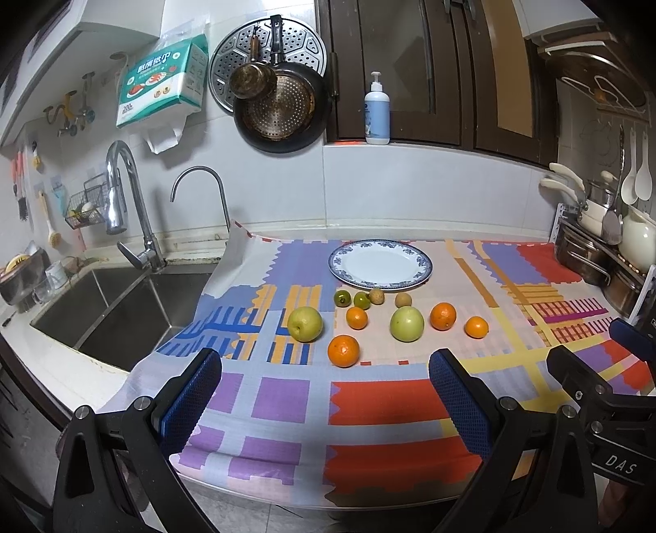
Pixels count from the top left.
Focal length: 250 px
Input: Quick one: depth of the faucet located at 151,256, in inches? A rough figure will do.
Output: Around 23 inches.
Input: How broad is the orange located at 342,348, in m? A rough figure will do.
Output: Something like 0.04 meters.
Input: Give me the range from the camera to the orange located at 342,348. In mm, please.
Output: Around 295 millimeters.
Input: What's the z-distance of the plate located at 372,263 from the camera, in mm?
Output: 531 millimeters from the camera.
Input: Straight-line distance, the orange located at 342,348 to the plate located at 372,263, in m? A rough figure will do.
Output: It comes to 0.27 meters.
